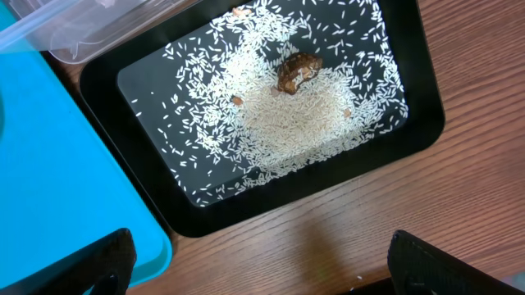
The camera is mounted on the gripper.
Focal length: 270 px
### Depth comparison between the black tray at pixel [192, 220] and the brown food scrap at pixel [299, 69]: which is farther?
The black tray, by depth.

